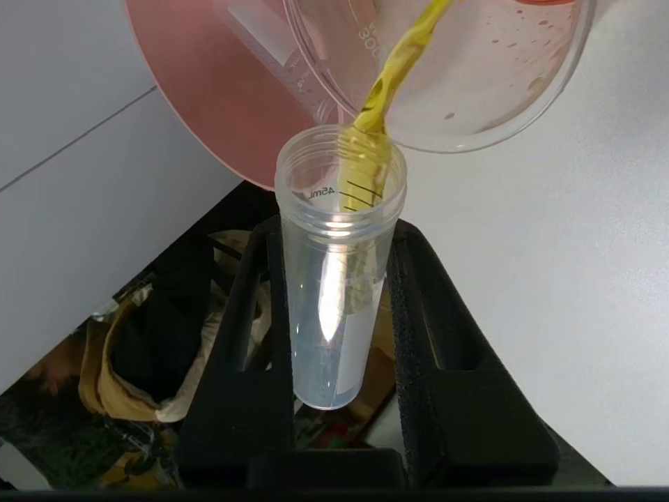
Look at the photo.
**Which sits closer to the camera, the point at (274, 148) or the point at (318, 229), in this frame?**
point at (318, 229)

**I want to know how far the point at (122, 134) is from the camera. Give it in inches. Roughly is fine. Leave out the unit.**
17

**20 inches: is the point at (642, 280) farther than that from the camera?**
No

